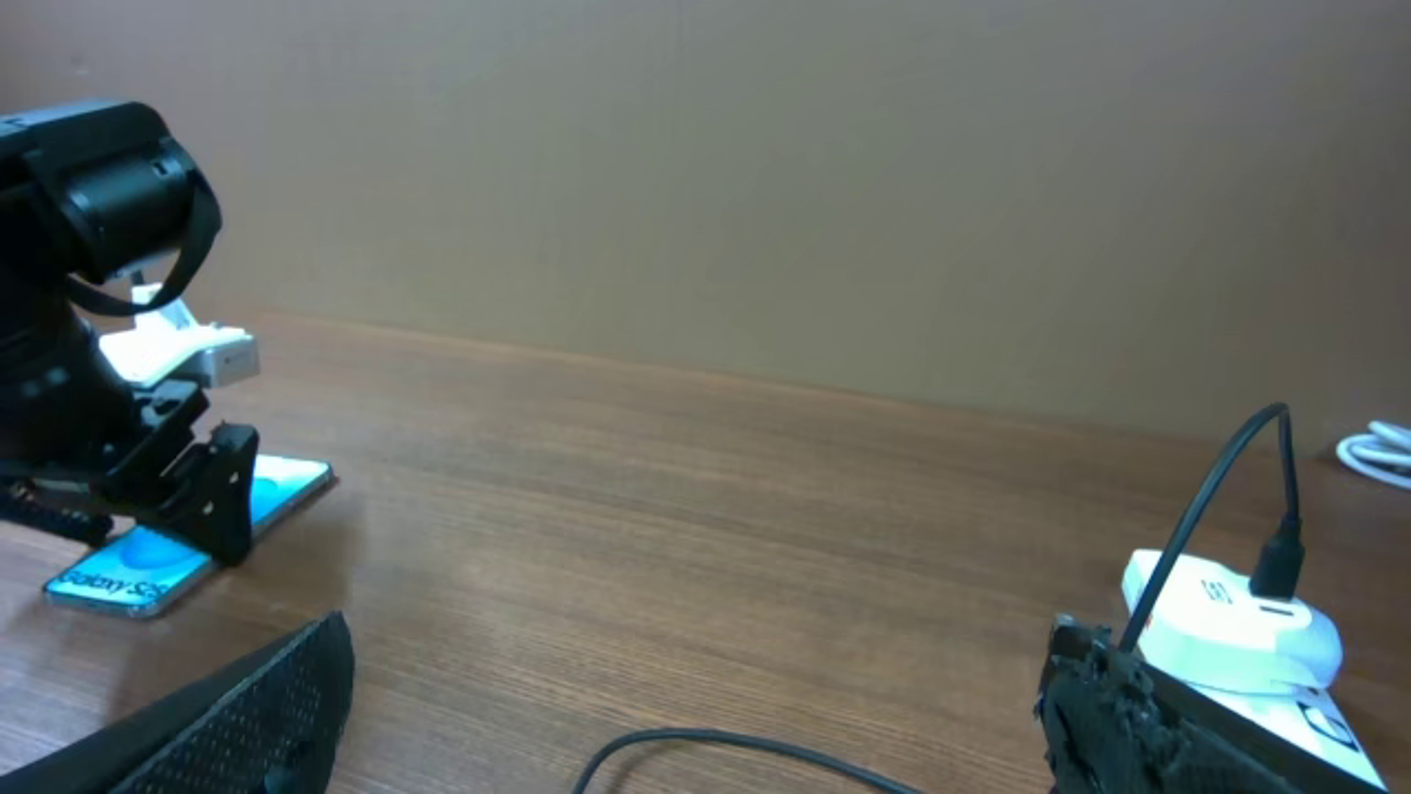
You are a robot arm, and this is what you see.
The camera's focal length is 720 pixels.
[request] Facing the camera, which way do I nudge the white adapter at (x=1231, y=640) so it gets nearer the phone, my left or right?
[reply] Right
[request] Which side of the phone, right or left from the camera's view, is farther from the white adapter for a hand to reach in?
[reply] Left
